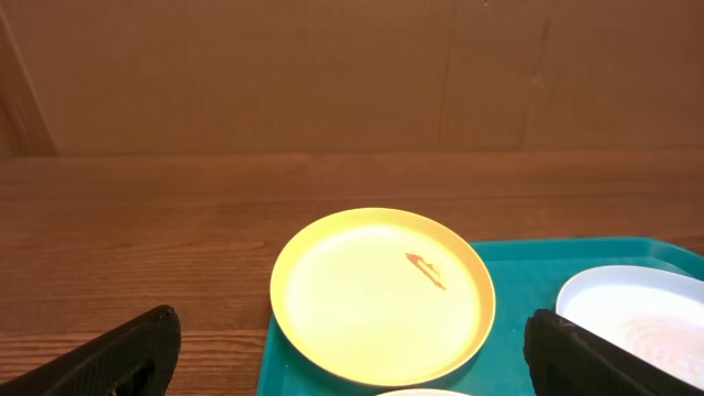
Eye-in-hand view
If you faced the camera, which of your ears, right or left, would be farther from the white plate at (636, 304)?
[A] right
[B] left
[A]
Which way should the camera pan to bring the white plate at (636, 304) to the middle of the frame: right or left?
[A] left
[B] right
[B]
